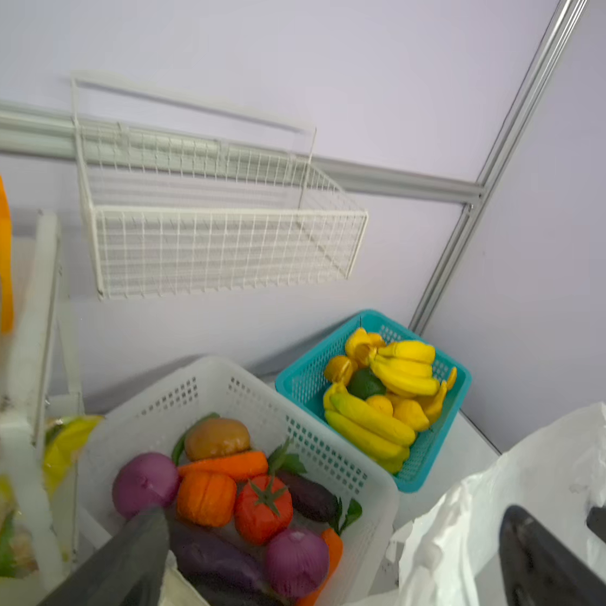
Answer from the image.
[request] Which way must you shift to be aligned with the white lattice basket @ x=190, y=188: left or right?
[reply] left
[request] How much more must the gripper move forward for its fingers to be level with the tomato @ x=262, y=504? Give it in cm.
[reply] 25.1 centimeters
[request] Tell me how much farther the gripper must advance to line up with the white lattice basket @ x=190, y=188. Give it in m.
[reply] 0.404 meters
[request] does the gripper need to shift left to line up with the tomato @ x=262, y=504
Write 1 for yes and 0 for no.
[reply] 1
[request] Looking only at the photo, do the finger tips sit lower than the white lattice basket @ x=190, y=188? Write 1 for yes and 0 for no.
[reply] 1
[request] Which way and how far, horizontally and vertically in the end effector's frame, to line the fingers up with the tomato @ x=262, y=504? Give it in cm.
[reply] left 9.0 centimeters / down 30.8 centimeters
